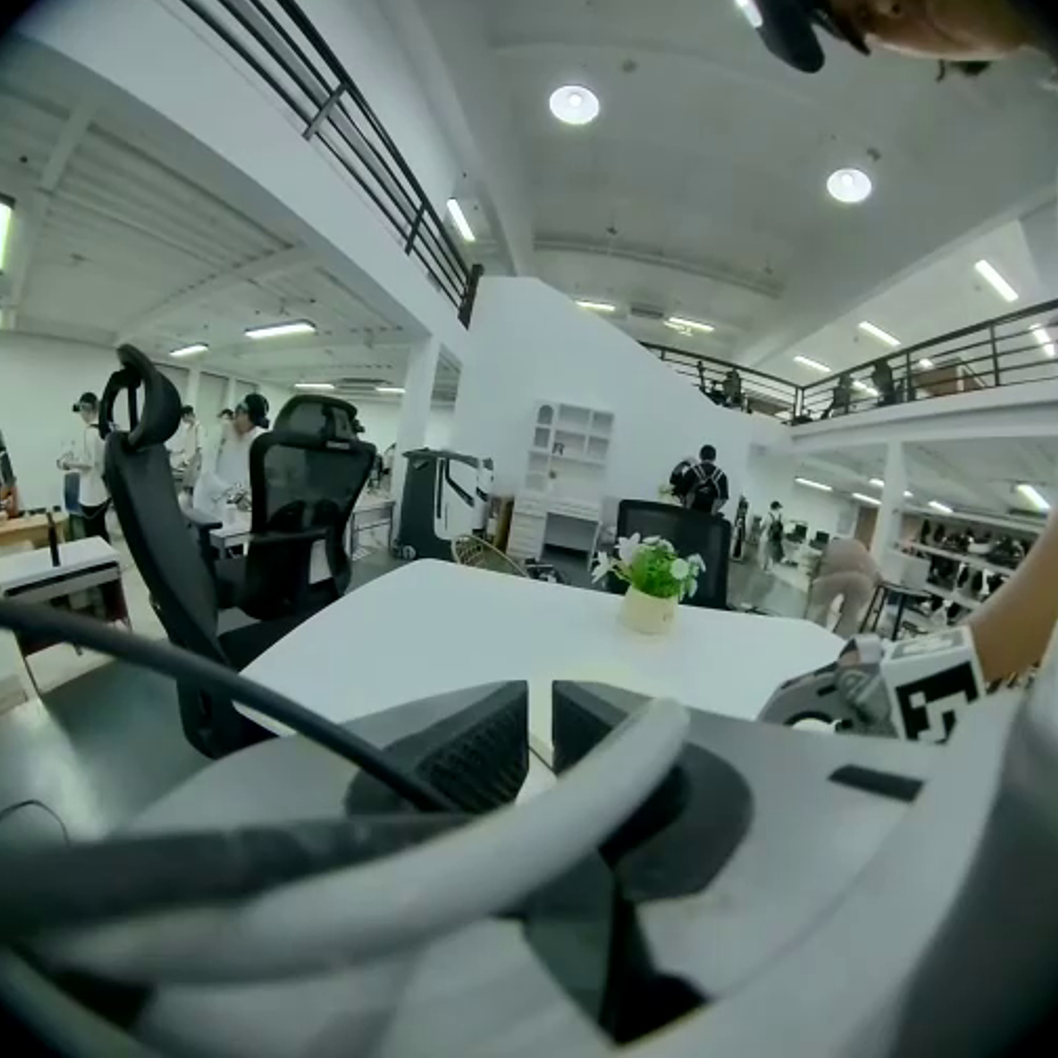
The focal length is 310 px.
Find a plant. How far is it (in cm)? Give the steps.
Position in the image: (649, 563)
Edge pixels: (642, 593), (656, 538)
Apparent size = sqrt((656 - 642)**2 + (593 - 538)**2) = 57 px
Physical size ~ 11.5 cm
Distance from the camera = focal length * physical size / apparent size = 310 * 11.5 / 57 = 62.5 cm
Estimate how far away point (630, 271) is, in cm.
532.6
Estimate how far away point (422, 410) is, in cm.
326.9
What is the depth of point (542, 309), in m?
3.658
